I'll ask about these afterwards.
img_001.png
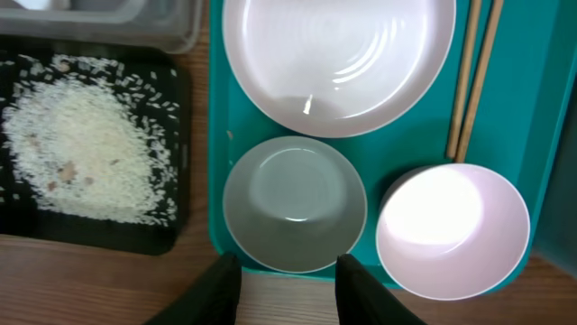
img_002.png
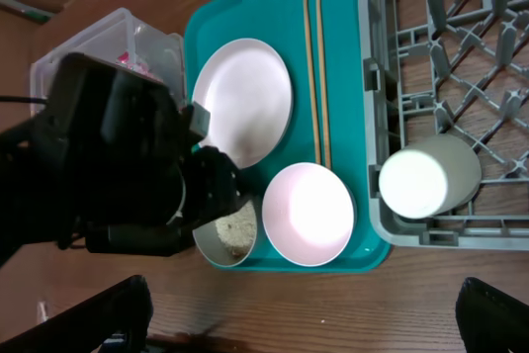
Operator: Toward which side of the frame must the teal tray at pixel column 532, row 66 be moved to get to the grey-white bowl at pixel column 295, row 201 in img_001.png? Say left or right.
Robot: left
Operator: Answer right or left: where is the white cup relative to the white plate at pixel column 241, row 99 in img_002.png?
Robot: right
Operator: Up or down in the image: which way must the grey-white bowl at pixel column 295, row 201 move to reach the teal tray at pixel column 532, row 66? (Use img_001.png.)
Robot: up
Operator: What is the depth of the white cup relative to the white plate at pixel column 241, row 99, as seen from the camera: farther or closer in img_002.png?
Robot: closer
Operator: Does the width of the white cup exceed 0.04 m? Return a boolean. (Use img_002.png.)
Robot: true
